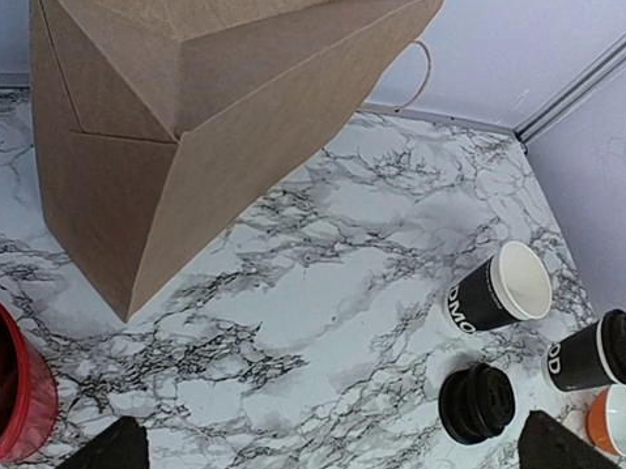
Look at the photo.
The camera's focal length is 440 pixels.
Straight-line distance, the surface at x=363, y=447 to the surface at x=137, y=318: 10 in.
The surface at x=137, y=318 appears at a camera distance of 14 in.
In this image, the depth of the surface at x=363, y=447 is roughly 15 in.
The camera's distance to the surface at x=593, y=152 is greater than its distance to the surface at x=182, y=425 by 15 in.
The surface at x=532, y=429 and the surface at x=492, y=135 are 30 in apart.
